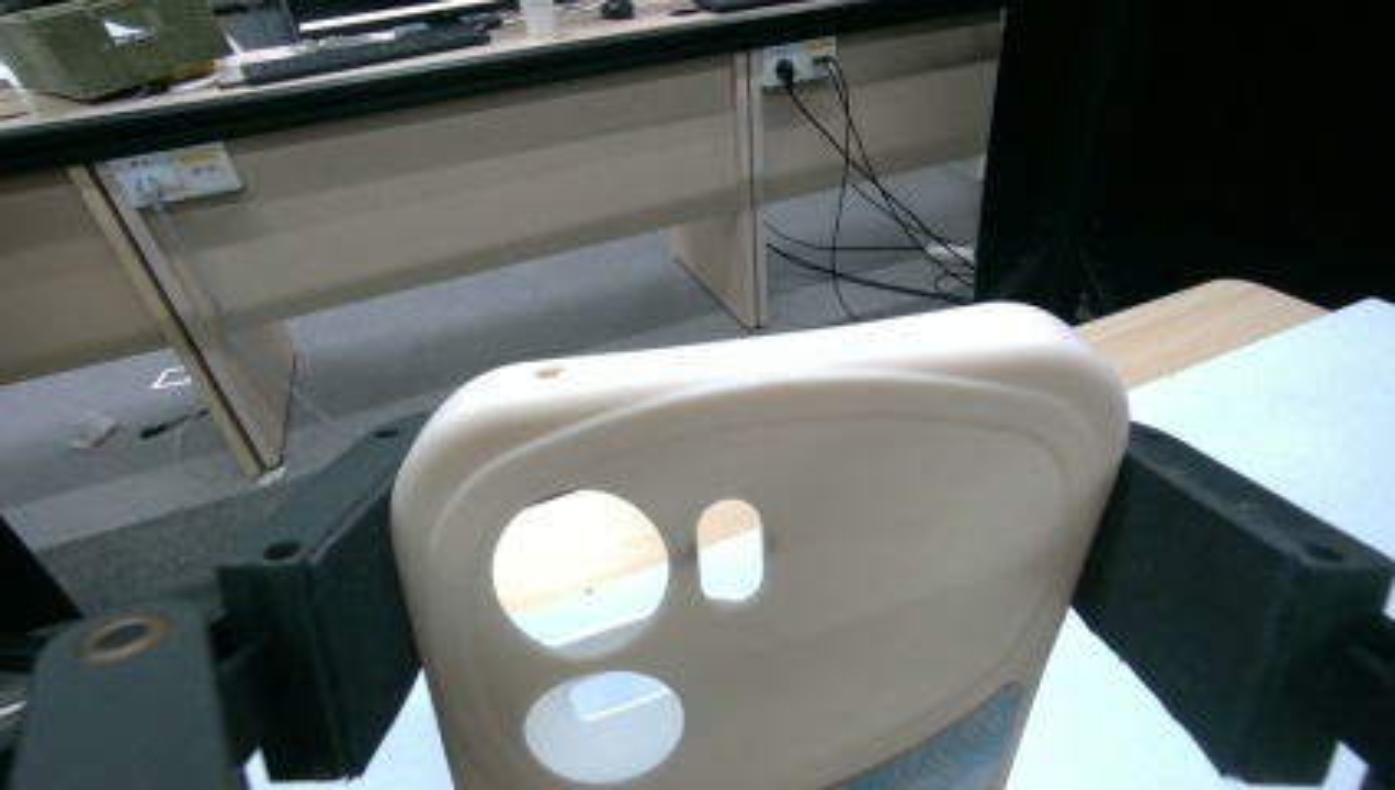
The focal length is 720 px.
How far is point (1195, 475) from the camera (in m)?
0.078
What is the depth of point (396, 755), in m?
0.307
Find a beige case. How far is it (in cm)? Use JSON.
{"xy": [913, 436], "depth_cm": 7.5}
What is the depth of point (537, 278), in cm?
226.3
